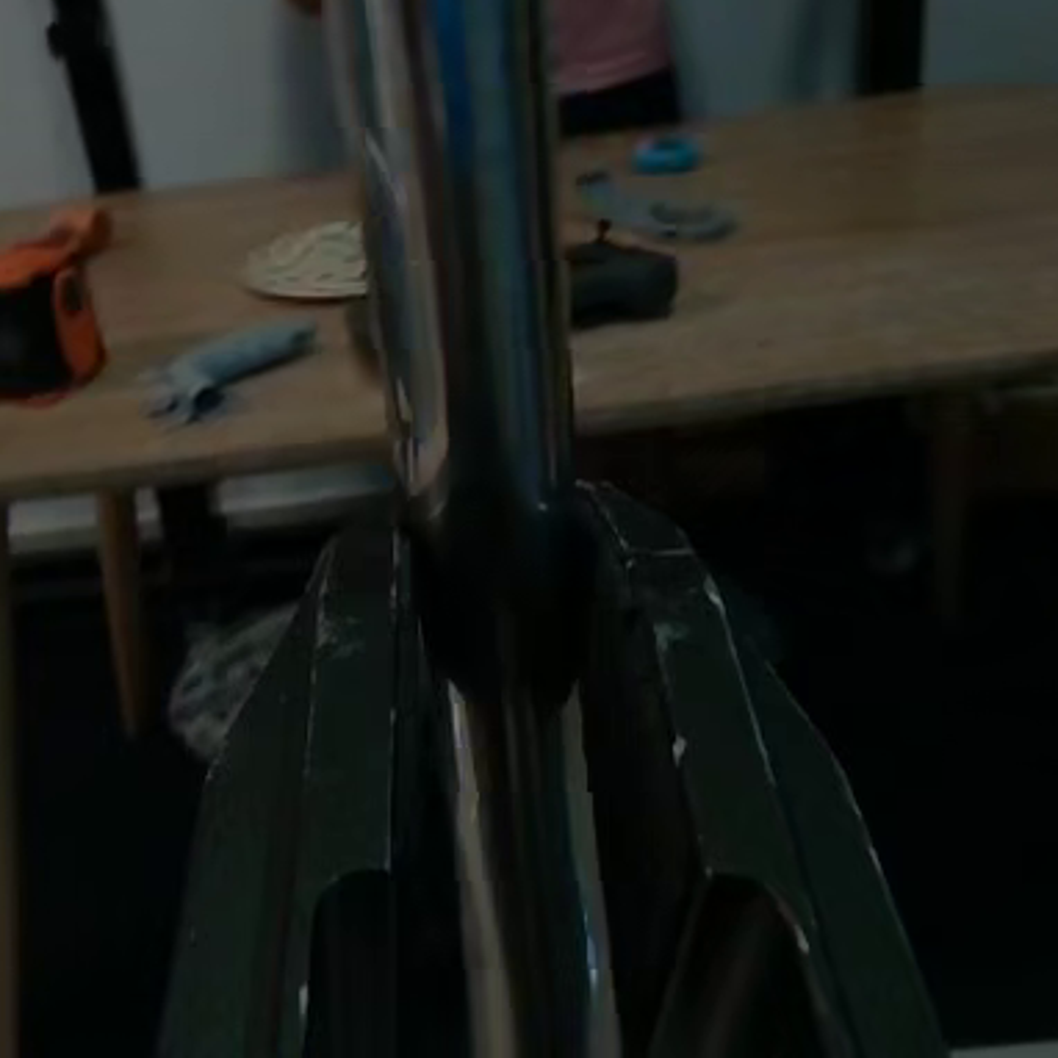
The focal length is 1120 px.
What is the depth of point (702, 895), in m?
0.06
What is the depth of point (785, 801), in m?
0.07
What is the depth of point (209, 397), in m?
0.63
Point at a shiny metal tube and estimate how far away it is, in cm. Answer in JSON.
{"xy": [438, 18], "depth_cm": 8.0}
